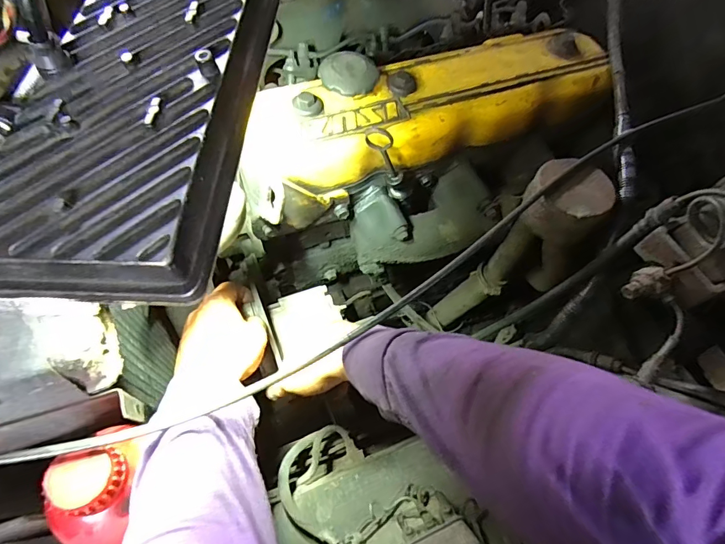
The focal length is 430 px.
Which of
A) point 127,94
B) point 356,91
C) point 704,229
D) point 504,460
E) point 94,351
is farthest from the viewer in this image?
point 356,91

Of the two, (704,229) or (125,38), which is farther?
(704,229)

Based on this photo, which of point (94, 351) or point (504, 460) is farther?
point (94, 351)

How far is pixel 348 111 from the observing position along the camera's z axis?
481 mm

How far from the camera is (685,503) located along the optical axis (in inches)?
7.27

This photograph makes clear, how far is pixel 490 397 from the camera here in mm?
257

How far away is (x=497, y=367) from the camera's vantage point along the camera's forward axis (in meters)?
0.268

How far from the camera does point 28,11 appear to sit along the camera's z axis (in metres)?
0.182

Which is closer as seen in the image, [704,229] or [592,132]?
[704,229]

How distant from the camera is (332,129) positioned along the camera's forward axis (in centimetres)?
46.4

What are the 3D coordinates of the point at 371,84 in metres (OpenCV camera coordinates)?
(0.010, -0.211, 0.487)

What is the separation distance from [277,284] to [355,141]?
26.9 centimetres

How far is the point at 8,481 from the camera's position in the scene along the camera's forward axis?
0.361 m

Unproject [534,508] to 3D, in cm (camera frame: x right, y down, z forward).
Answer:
(9.4, 12.9, 23.5)

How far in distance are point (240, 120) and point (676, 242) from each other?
14.91 inches

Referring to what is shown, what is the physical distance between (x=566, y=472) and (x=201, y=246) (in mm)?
207

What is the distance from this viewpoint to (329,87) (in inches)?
18.94

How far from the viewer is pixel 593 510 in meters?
0.210

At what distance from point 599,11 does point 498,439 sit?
1.947 feet

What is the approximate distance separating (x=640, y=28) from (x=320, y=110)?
527 millimetres

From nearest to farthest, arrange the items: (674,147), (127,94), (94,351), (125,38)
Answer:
(127,94), (125,38), (94,351), (674,147)

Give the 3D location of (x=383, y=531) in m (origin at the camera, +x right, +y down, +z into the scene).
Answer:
(0.018, 0.223, 0.371)

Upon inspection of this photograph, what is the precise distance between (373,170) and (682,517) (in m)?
0.426
